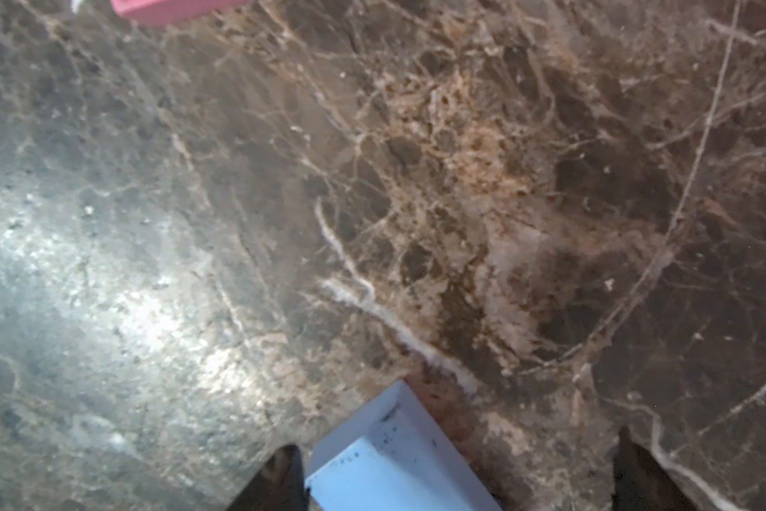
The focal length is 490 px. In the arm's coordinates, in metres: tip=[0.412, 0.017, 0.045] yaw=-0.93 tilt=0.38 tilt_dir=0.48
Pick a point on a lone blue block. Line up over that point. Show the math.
Lone blue block: at (423, 509)
Spot straight below the gripper: (450, 389)
Offset right in the picture ~ -0.007 m
Offset up in the picture ~ -0.021 m
Picture right, in the arm's axes = (cos(yaw), sin(yaw)) = (cos(-0.93), sin(-0.93)) = (0.598, -0.802)
Picture up, in the arm's axes = (-sin(yaw), cos(yaw)) = (0.802, 0.598)
Move = offset right * picture right + offset up * picture up = -0.007 * (0.598, -0.802) + (-0.021) * (0.802, 0.598) = (-0.021, -0.007) m
New position = tip + move = (0.412, 0.017) + (-0.021, -0.007) = (0.391, 0.010) m
Length of the move = sqrt((-0.021)**2 + (-0.007)**2) = 0.022 m
Lined up before the move (within 0.02 m)? 0.022 >= 0.02, so no
